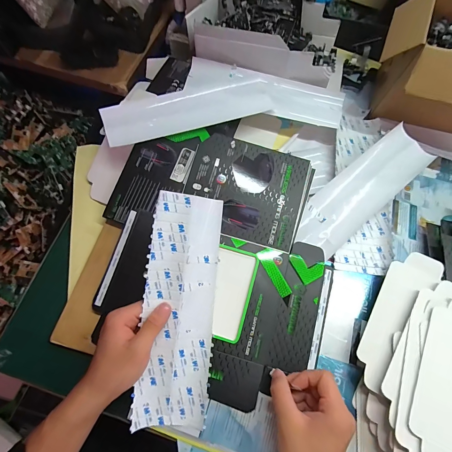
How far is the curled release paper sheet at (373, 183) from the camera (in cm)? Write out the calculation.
Endpoints: (295, 242), (409, 136)
True size ~ 24.7 cm
Size in pixels = sqrt((409 - 295)**2 + (242 - 136)**2) = 156 px
Focal length ~ 280 px
Distance from the camera = focal length * true size / size in pixels = 280 * 24.7 / 156 = 44.3 cm
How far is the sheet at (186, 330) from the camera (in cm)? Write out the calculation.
Endpoints: (192, 195), (166, 426)
True size ~ 28.8 cm
Size in pixels = sqrt((192 - 166)**2 + (426 - 195)**2) = 232 px
Distance from the camera = focal length * true size / size in pixels = 280 * 28.8 / 232 = 34.8 cm
